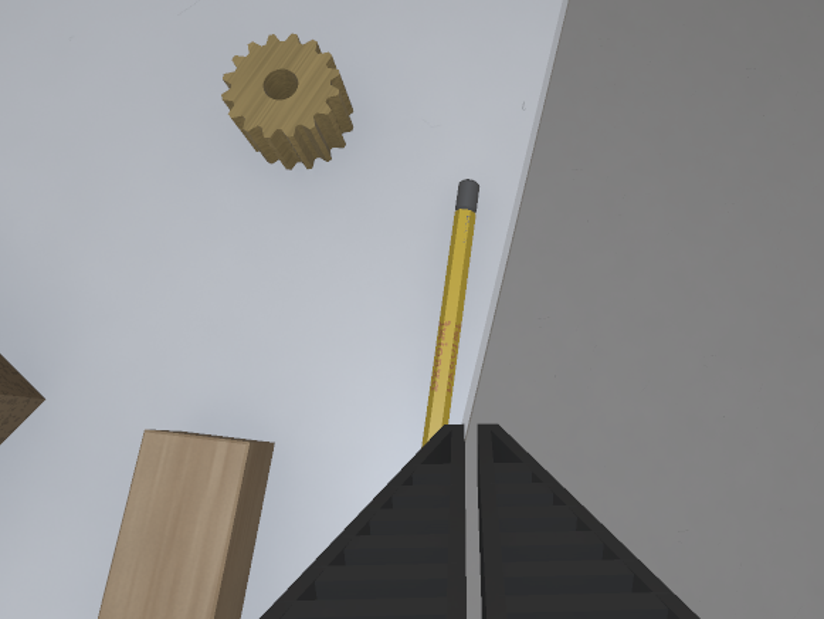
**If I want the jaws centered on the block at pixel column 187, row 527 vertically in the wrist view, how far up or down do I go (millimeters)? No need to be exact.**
Move 45 mm down.

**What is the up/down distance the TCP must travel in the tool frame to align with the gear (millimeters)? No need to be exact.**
I'd say 48 mm up.

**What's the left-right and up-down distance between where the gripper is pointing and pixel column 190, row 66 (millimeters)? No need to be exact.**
Needs 97 mm left and 60 mm up to point at pixel column 190, row 66.

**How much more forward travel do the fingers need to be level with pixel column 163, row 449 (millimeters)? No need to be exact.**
Pixel column 163, row 449 is 41 mm ahead.

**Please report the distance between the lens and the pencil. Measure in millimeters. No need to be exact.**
Depth: 194 mm.

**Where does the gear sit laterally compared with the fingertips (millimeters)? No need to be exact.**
51 mm left, approximately.

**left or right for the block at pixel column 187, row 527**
left

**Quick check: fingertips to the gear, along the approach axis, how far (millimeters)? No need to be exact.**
Approx. 100 mm.

